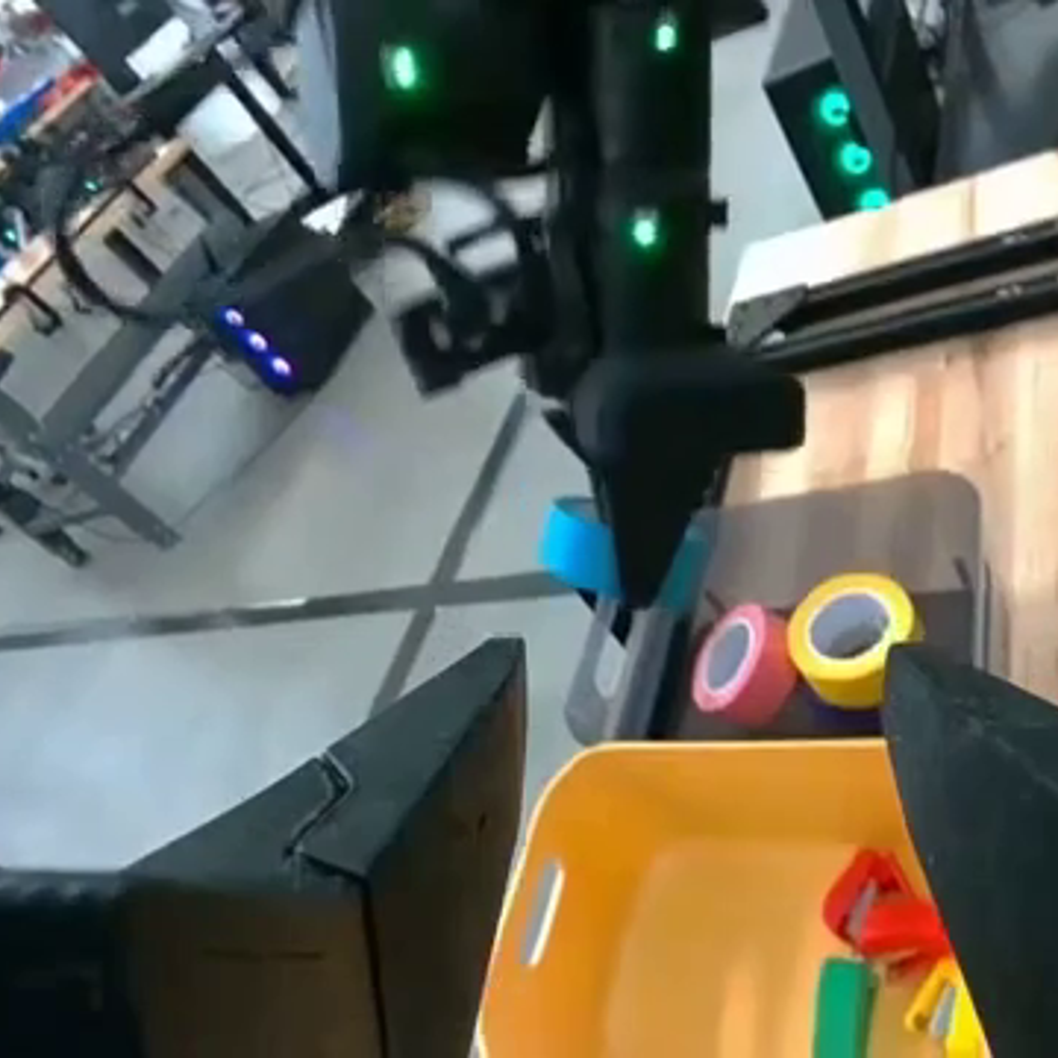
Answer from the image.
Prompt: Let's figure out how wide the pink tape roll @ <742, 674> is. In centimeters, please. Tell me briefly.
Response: I'd put it at 5.1 cm.

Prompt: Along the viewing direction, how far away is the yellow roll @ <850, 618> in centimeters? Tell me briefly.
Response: The camera is 45.6 cm from the yellow roll @ <850, 618>.

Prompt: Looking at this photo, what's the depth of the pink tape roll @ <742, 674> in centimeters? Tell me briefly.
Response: 46.4 cm.

